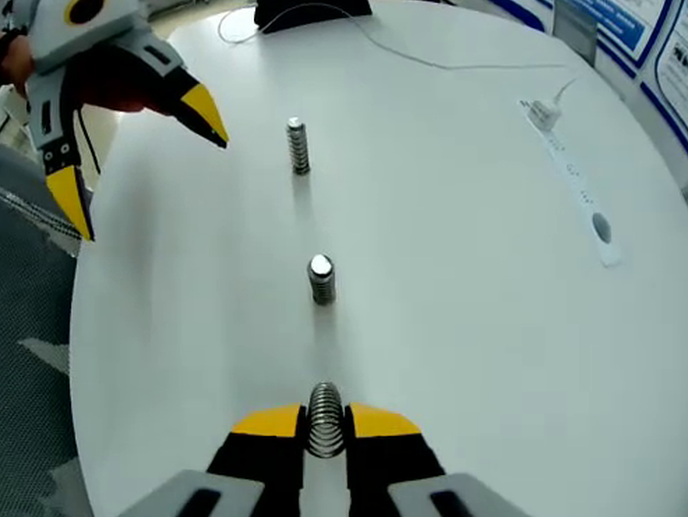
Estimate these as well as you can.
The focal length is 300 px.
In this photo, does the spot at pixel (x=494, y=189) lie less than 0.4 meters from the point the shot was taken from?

yes

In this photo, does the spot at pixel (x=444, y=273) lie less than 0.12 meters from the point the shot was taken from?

no

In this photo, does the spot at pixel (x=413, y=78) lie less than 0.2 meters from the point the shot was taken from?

no

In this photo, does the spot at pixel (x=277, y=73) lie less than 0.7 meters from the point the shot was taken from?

yes

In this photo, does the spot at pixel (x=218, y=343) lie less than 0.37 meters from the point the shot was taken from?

yes

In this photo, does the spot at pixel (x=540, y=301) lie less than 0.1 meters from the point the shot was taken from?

no

